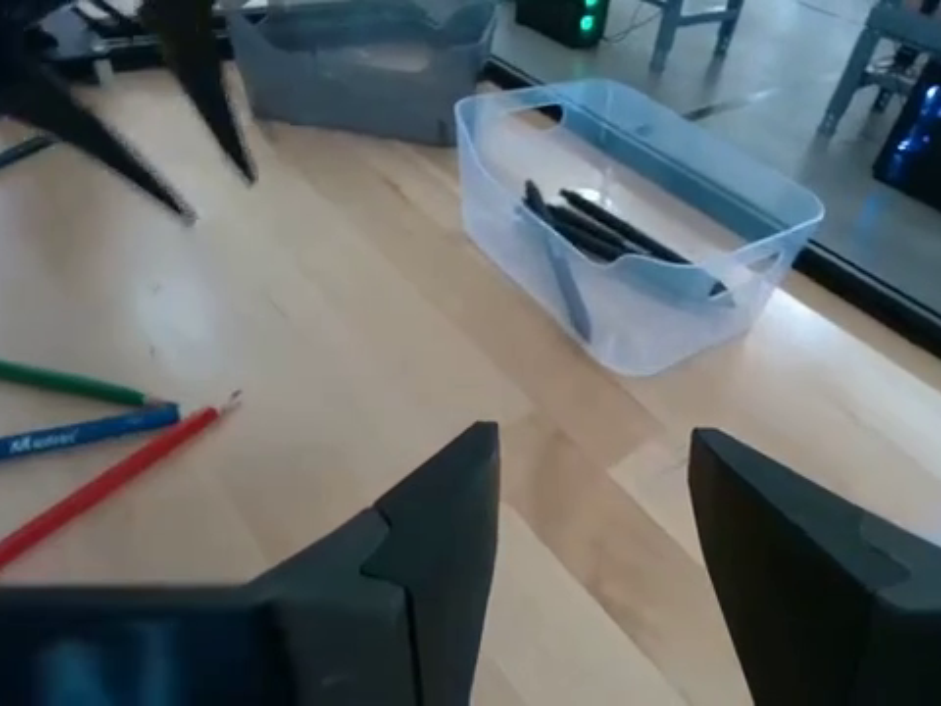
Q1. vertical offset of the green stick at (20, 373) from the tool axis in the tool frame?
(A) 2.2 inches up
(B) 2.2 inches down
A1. B

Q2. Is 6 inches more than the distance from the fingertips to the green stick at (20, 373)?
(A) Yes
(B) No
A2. B

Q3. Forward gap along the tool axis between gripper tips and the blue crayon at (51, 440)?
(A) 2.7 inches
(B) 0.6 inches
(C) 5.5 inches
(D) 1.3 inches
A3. C

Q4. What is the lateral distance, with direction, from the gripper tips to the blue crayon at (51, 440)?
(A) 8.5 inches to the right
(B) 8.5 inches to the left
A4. B

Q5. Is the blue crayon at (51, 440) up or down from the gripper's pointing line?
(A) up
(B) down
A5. B

